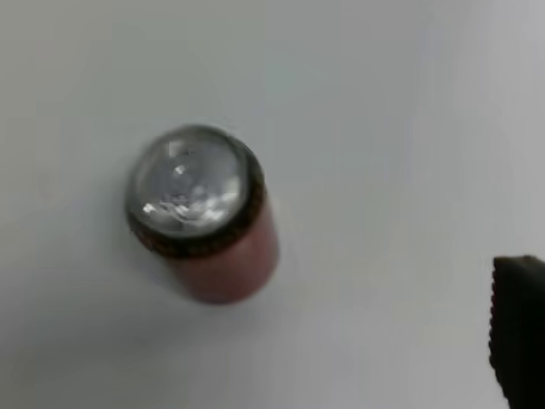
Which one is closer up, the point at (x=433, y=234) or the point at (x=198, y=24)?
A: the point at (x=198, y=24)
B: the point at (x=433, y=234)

B: the point at (x=433, y=234)

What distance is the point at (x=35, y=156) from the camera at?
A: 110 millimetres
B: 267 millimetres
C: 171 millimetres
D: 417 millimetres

D: 417 millimetres

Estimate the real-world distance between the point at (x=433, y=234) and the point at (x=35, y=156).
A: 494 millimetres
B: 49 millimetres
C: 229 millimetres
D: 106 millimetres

C: 229 millimetres

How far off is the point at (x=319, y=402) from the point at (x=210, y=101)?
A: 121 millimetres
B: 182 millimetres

B: 182 millimetres

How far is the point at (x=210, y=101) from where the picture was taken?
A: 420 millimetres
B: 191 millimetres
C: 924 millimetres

A: 420 millimetres

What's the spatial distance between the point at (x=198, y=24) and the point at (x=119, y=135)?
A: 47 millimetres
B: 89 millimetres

B: 89 millimetres

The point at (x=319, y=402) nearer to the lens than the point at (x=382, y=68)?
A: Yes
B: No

A: Yes

